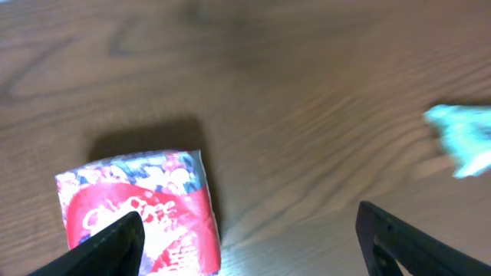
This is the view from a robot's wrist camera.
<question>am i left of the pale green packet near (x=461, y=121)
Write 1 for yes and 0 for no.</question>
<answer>1</answer>
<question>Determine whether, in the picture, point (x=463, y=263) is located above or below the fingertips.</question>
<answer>Below.</answer>
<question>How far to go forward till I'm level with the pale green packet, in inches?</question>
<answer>~8 in.</answer>
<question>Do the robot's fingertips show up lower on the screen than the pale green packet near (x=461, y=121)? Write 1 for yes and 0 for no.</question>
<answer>1.</answer>
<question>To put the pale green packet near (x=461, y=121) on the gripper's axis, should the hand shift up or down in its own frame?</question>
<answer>Down.</answer>
